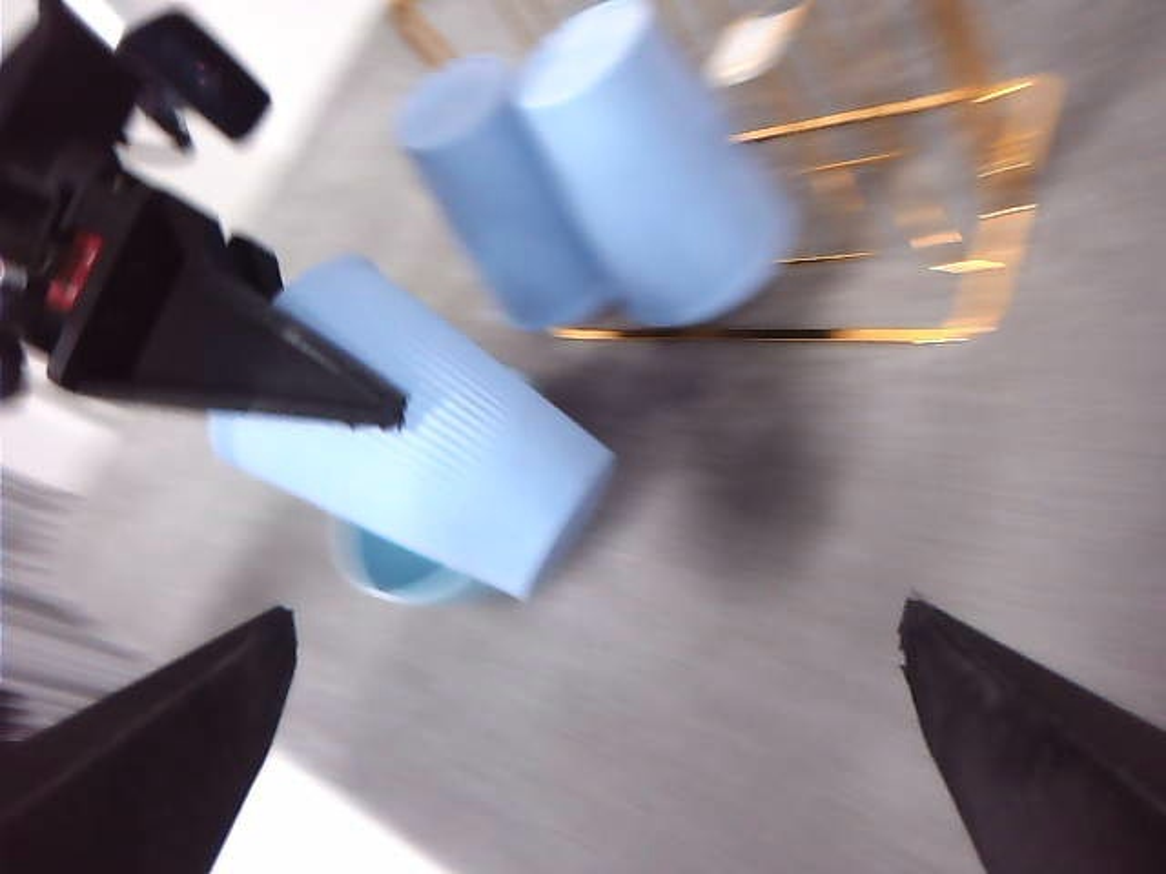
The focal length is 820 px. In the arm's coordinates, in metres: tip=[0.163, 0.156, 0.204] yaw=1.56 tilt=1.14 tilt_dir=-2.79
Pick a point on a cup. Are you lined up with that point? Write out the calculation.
Cup: pixel (487, 481)
Spot straight below the gripper: (976, 839)
Gap right in the image ≈ -0.078 m
Gap up in the image ≈ 0.082 m
Image right, in the arm's axes = (cos(yaw), sin(yaw)) = (cos(1.56), sin(1.56)) = (0.011, 1.000)
Image up, in the arm's axes = (-sin(yaw), cos(yaw)) = (-1.000, 0.011)
Move = gap right · image right + gap up · image up = -0.078 · (0.011, 1.000) + 0.082 · (-1.000, 0.011) = (-0.083, -0.077) m
Goal = tip + move = (0.163, 0.156) + (-0.083, -0.077) = (0.080, 0.079) m
Distance to move = √((-0.083)² + (-0.077)²) = 0.113 m
Lined up (within 0.02 m)? 0.113 ≥ 0.02, so no
